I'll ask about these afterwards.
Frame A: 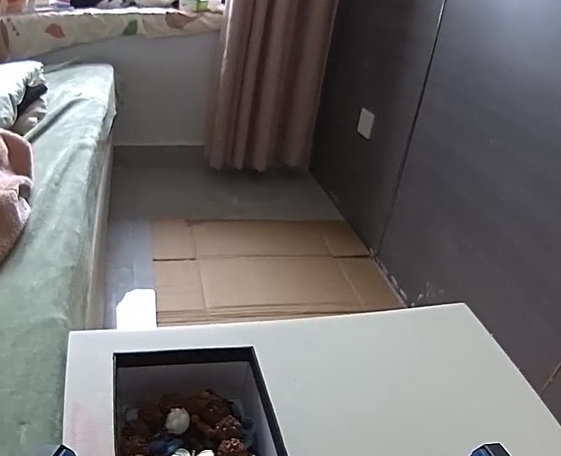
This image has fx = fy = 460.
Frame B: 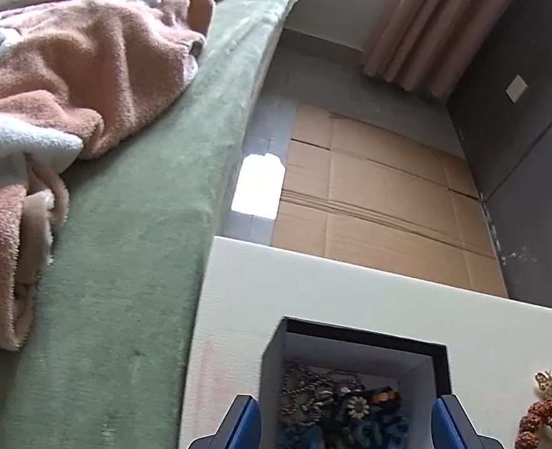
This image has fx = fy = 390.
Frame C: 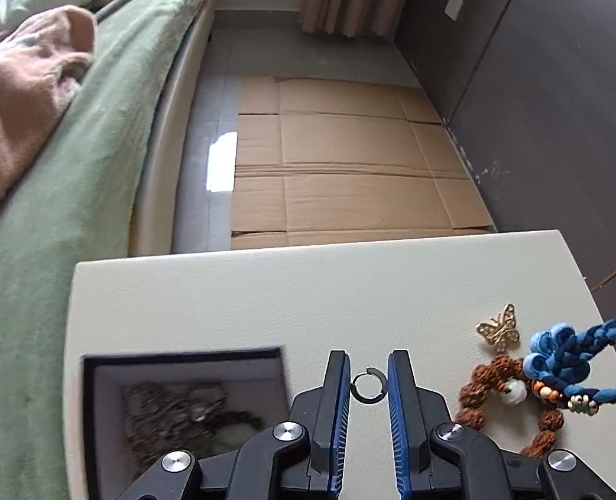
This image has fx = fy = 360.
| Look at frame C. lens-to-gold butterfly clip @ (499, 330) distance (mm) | 236 |
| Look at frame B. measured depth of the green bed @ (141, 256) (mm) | 270 |
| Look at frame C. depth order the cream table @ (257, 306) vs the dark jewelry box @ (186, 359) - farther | cream table |
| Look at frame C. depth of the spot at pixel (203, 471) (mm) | 71 |
